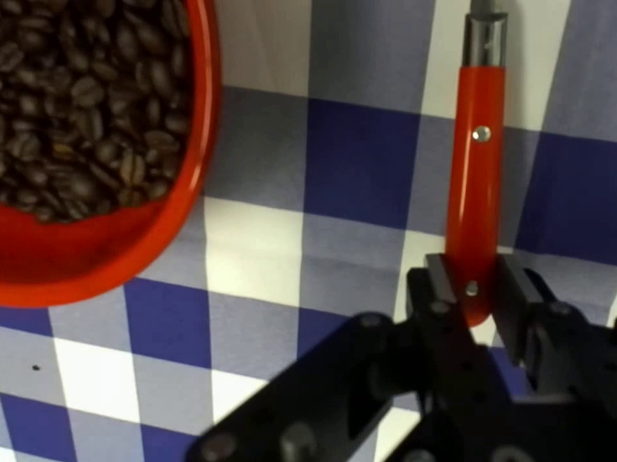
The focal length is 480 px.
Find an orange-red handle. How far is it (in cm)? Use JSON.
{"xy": [480, 104], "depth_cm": 14.7}
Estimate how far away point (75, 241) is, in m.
0.170
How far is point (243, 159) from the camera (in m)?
0.182
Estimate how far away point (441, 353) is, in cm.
10.4
